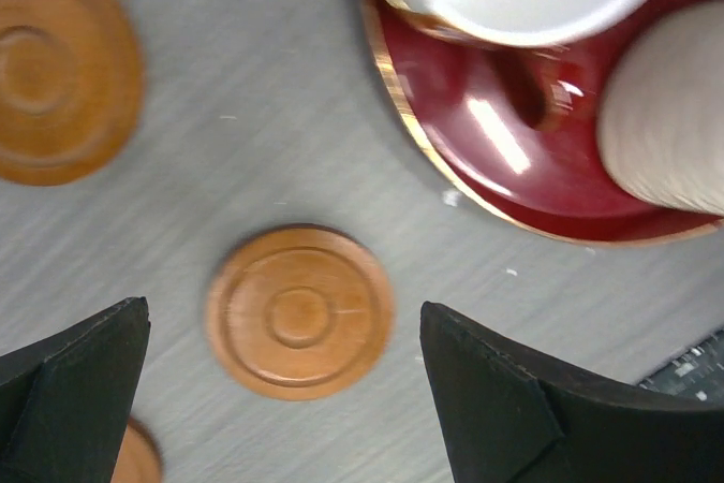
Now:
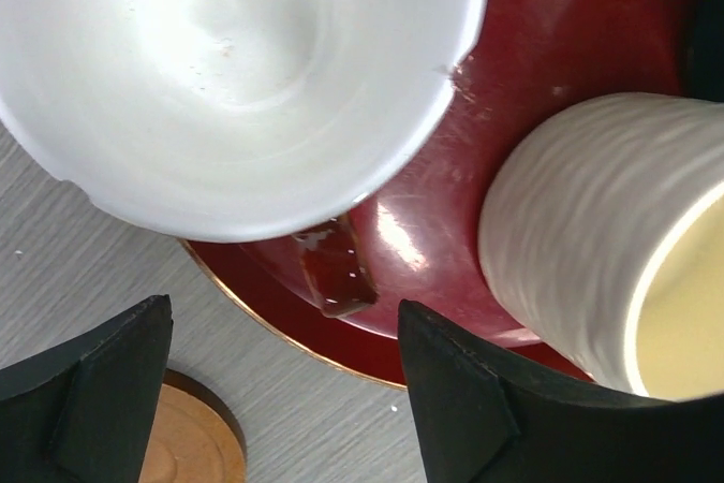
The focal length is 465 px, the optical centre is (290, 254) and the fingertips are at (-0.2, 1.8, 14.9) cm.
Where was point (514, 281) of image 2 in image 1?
[643, 139]
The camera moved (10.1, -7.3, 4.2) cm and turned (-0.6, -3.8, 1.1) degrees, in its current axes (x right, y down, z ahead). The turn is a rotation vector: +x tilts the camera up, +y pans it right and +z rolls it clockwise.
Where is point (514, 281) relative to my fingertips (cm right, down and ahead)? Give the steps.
In image 1: (643, 139)
Lens distortion: small
Without the rotation = (643, 139) rotated by (0.6, 3.8, -1.1) degrees = (693, 120)
Disparity in x = 693 - 514 = 179 px
Pixels from centre = 693 - 290 = 403 px
Depth = (focal length * move right - pixels from centre * move ahead) / disparity = (465 * 10.1 - 403 * 4.2) / 179 = (4696.5 - 1692.6) / 179 = 3003.9 / 179 = 16.8 cm
Right of the camera = (x - centre x) * depth / focal length = (514 - 290) * 16.8 / 465 = 8.1 cm
Down from the camera = (y - centre y) * depth / focal length = (281 - 254) * 16.8 / 465 = 1.0 cm
Offset = (right, down, depth) - fingertips = (8.1, 1.0, 16.8) - (-0.2, 1.8, 14.9) = (8.3, -0.8, 1.9) cm
Is that point where the fingertips would close? no
